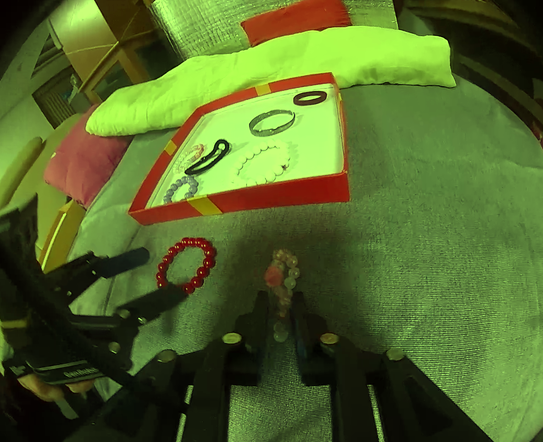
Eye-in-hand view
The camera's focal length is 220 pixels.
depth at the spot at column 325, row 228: 15cm
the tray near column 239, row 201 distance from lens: 18cm
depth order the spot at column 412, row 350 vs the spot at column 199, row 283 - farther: The spot at column 199, row 283
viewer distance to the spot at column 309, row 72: 30cm
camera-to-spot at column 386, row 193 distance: 15cm
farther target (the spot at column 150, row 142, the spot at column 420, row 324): The spot at column 150, row 142
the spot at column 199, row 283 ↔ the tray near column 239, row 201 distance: 8cm
